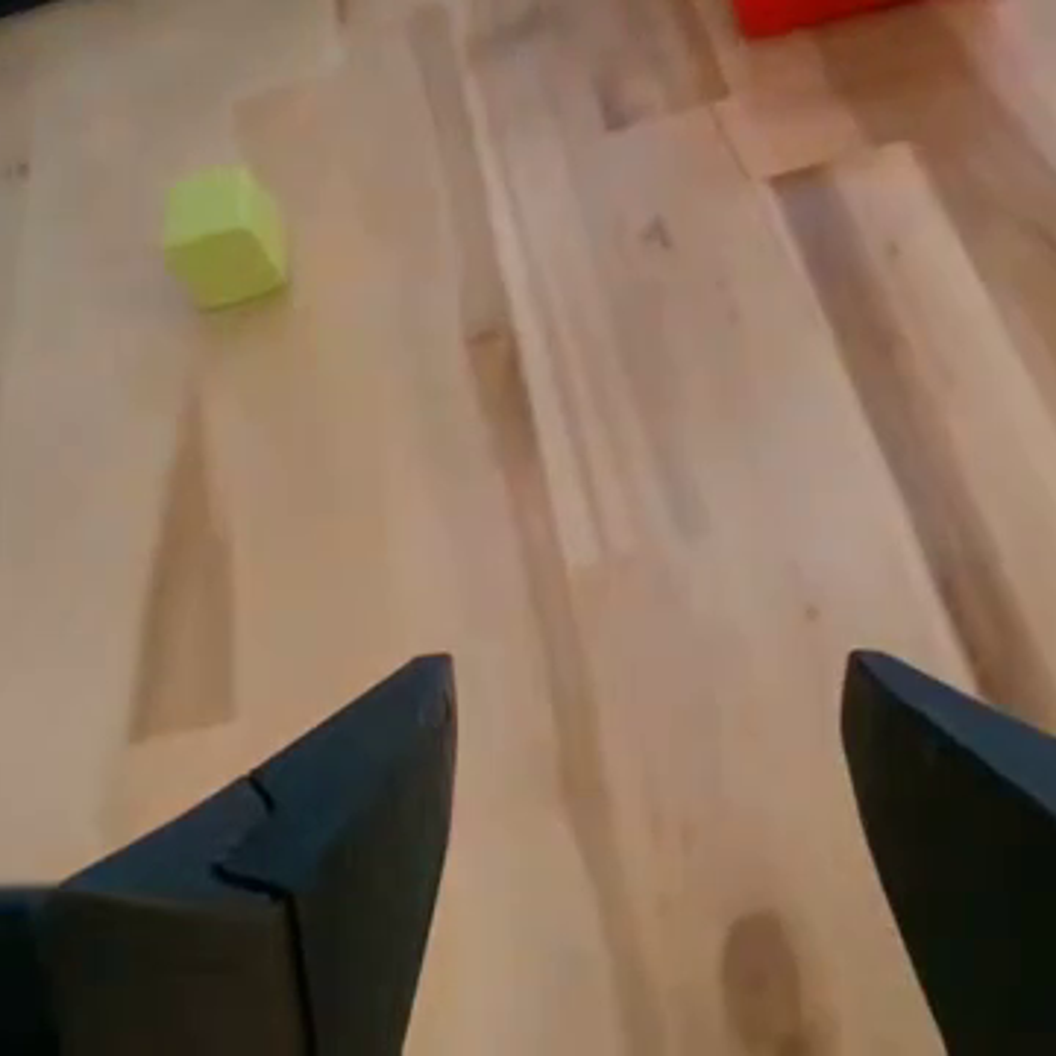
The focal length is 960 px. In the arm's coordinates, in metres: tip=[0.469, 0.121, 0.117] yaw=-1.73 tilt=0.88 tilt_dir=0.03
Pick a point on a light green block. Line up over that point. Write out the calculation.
Light green block: at (221, 239)
Spot straight below the gripper: (736, 865)
Error right in the picture: about -0.139 m
Error up in the picture: about 0.180 m
Picture right, in the arm's axes = (cos(yaw), sin(yaw)) = (cos(-1.73), sin(-1.73)) = (-0.159, -0.987)
Picture up, in the arm's axes = (-sin(yaw), cos(yaw)) = (0.987, -0.159)
Move = error right * picture right + error up * picture up = -0.139 * (-0.159, -0.987) + 0.180 * (0.987, -0.159) = (0.200, 0.109) m
New position = tip + move = (0.469, 0.121) + (0.200, 0.109) = (0.669, 0.230) m
Length of the move = sqrt(0.200^2 + 0.109^2) = 0.228 m
Lined up before moving (within 0.02 m)? 0.228 >= 0.02, so no
